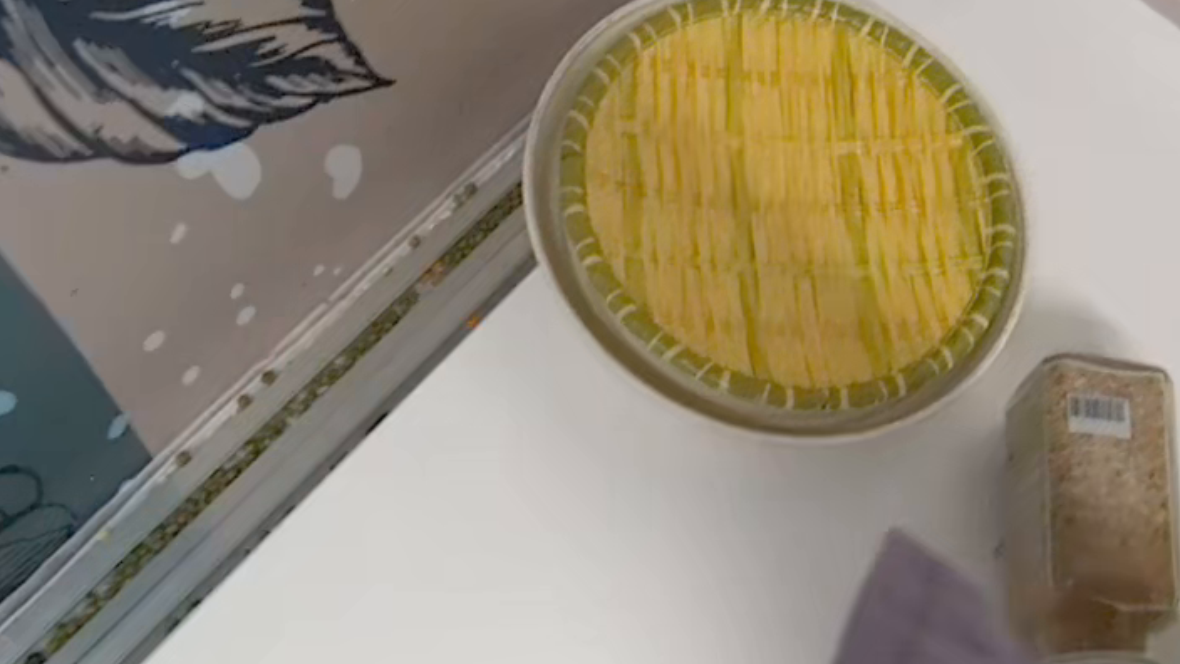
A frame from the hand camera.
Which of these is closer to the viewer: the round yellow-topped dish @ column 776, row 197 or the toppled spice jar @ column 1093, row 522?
The toppled spice jar sits closer.
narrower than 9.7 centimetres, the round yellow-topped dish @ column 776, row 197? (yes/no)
No.
